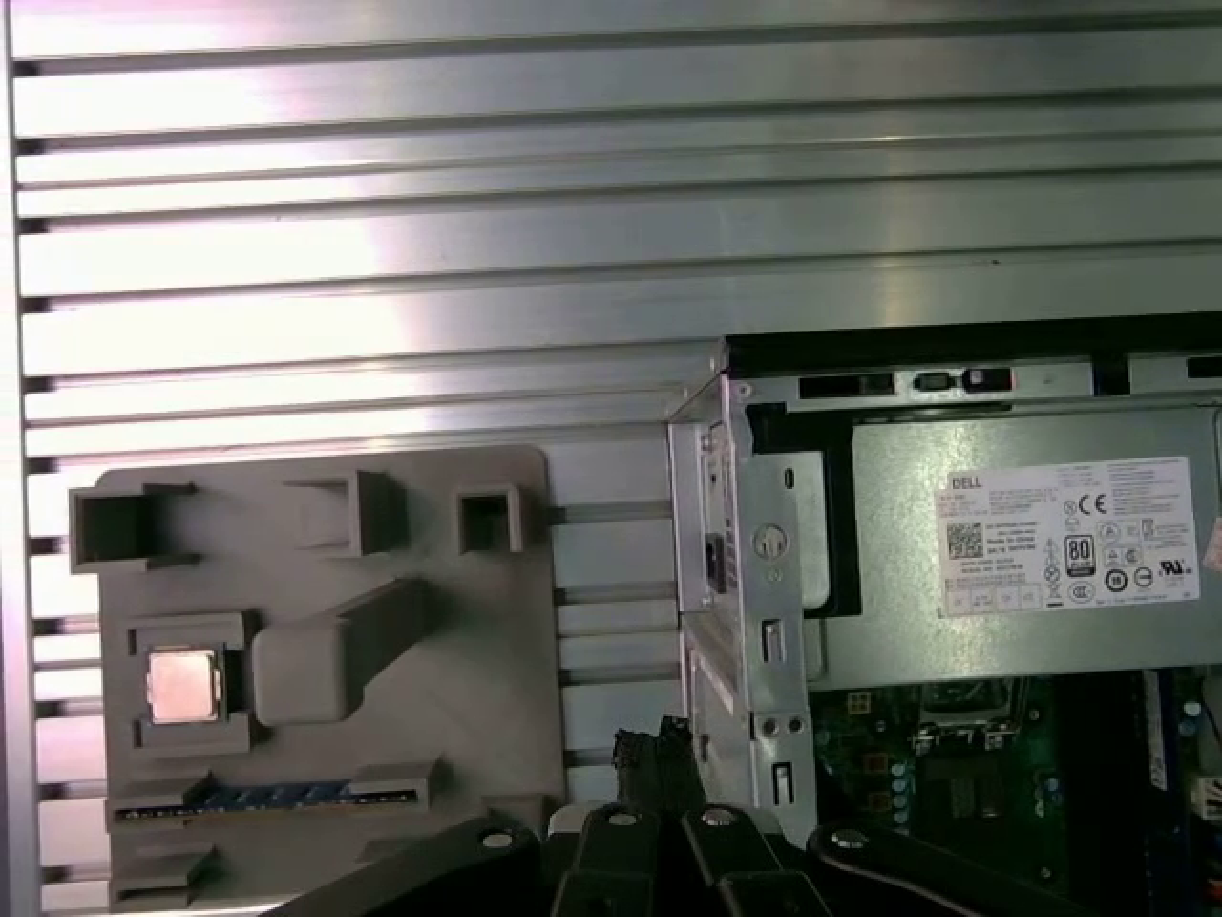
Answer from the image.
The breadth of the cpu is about 3.3 cm.
